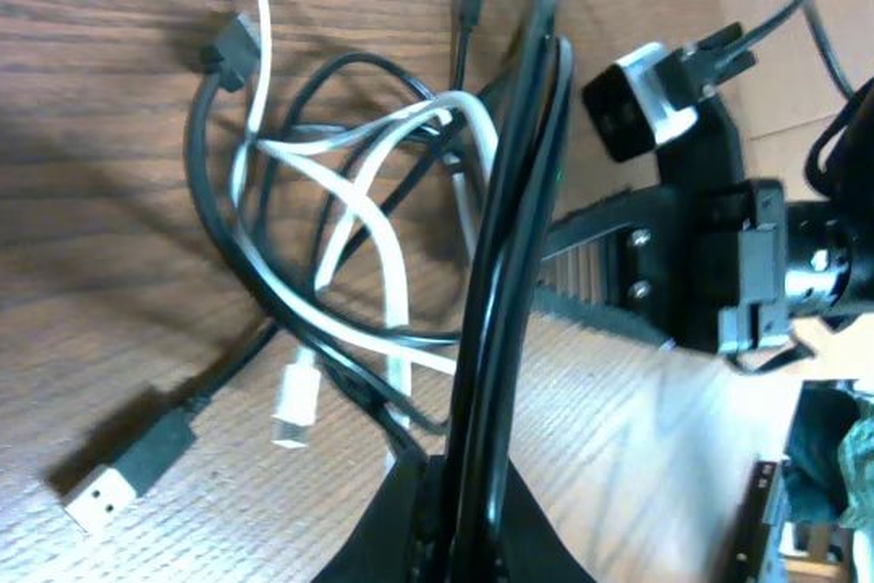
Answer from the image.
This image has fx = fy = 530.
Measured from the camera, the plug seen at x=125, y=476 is 6 inches away.
